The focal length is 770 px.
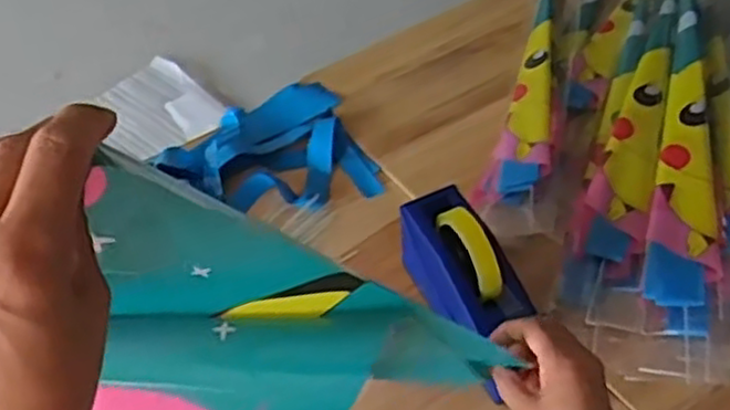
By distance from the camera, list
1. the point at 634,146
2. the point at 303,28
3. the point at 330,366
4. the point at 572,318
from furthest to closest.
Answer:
the point at 303,28 > the point at 634,146 > the point at 572,318 > the point at 330,366

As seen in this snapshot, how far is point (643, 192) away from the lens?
32.66 inches

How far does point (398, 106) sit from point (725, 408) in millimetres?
600

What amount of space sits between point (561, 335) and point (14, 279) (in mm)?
431

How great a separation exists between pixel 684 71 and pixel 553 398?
1.795 ft

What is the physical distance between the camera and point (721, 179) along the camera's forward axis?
0.84 m

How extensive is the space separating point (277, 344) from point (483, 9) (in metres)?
0.81

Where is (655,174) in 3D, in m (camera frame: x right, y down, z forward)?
(0.324, -0.034, 0.843)

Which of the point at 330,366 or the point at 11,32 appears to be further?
the point at 11,32

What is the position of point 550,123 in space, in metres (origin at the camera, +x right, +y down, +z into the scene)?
(0.223, -0.098, 0.919)

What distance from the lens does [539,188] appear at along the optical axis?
85.7 cm

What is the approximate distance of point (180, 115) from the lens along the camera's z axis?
1983 millimetres

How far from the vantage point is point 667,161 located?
84.8 centimetres

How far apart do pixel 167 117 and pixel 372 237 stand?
4.025ft

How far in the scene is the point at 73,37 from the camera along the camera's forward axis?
2511mm

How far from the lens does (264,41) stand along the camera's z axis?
2433mm

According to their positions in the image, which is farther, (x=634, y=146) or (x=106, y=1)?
(x=106, y=1)

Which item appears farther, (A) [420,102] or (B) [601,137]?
(A) [420,102]

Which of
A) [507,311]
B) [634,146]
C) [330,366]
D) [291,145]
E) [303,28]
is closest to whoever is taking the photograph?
[330,366]

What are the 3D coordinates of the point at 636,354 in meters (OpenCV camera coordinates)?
(0.267, 0.147, 0.738)

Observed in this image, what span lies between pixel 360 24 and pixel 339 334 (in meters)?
1.98

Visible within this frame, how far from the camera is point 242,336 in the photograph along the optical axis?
0.49 metres

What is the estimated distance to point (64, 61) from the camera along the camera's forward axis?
2.42m
